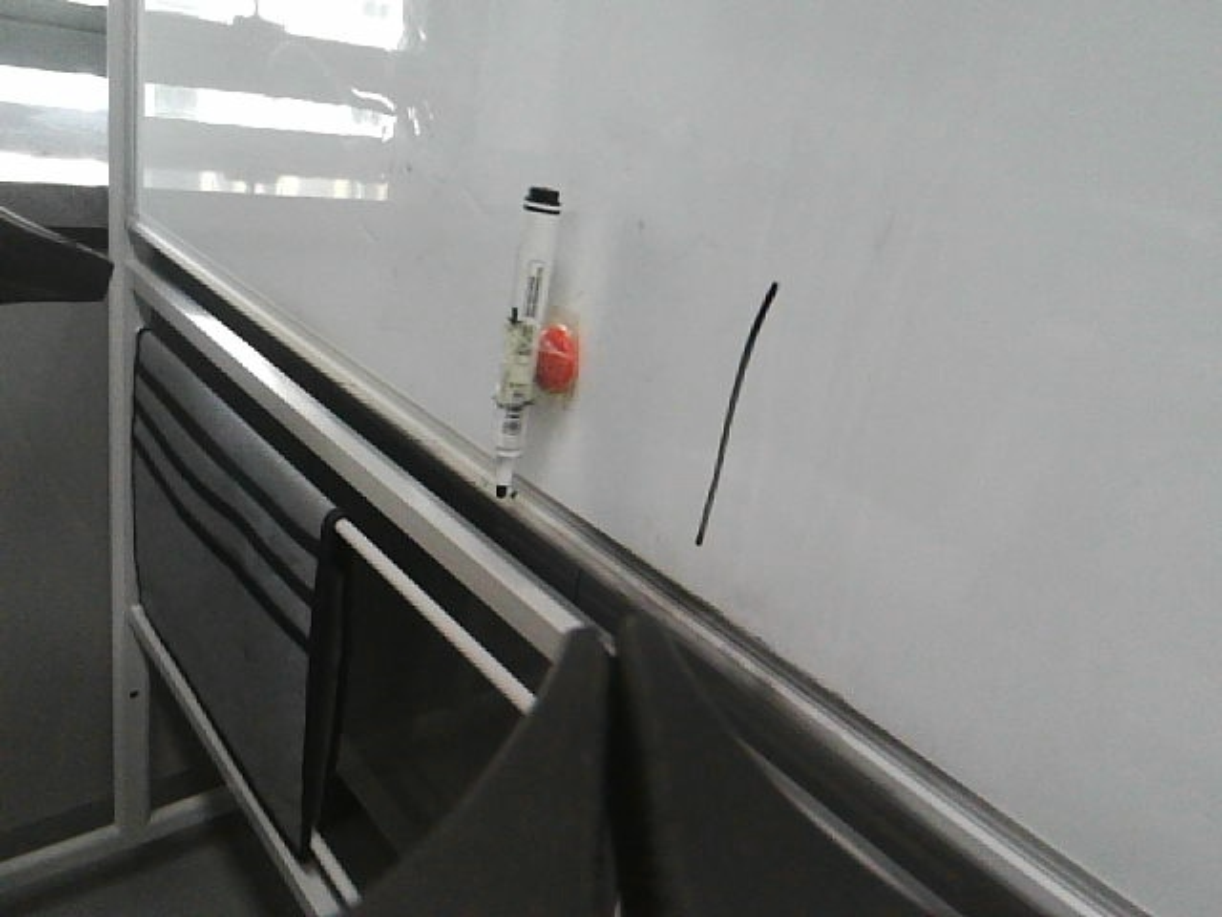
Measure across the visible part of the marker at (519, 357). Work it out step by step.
Real size: about 13.6 cm
Endpoints: (499, 497), (545, 187)
Size in the image = sqrt((545 - 499)^2 + (497 - 187)^2) = 313 px
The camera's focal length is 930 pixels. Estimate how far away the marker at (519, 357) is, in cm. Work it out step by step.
Depth = focal length * real size / size in the image = 930 * 13.6 / 313 = 40.4 cm
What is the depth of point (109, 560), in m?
1.003
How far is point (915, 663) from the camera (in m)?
0.291
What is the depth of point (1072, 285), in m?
0.244
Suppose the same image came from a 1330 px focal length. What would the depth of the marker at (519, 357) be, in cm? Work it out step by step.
Depth = focal length * real size / size in the image = 1330 * 13.6 / 313 = 57.8 cm
